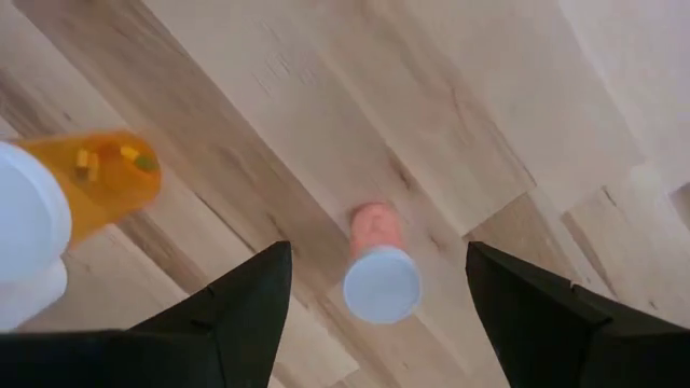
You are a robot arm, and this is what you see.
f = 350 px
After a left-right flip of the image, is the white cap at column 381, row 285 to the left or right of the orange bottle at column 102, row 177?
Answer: Left
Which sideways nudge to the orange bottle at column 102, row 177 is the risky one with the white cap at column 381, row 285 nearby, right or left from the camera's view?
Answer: Right
